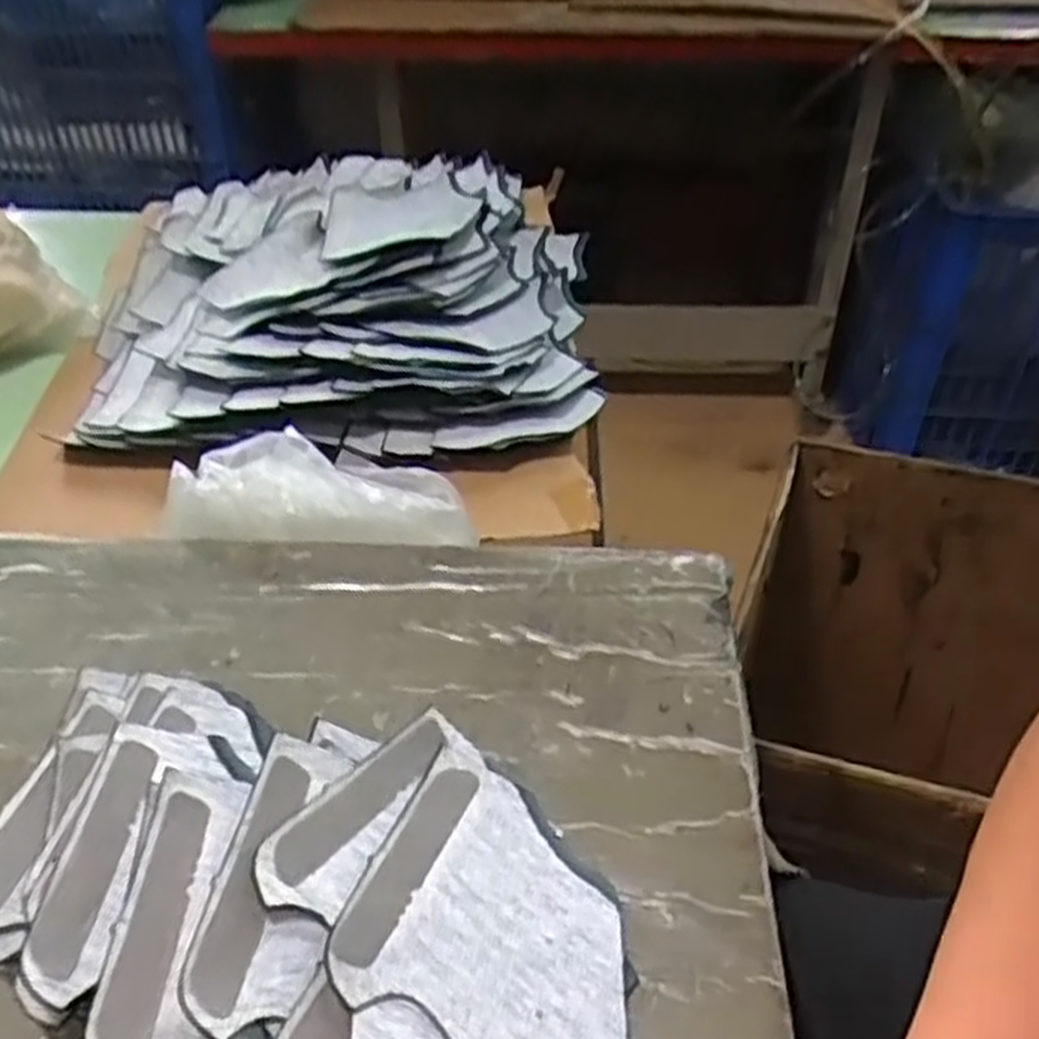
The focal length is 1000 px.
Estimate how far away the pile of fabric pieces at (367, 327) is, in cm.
74.3
